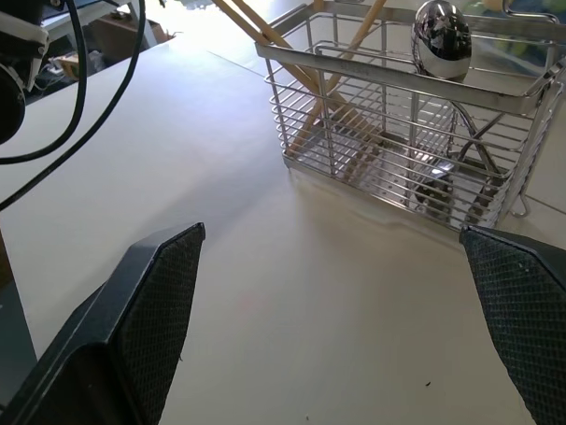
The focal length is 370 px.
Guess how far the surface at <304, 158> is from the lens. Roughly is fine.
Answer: ~39 cm.
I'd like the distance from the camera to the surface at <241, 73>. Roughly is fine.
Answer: ~56 cm.
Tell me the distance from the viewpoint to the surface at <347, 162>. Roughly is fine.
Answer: ~36 cm.
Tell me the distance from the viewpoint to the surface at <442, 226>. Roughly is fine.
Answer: ~30 cm.
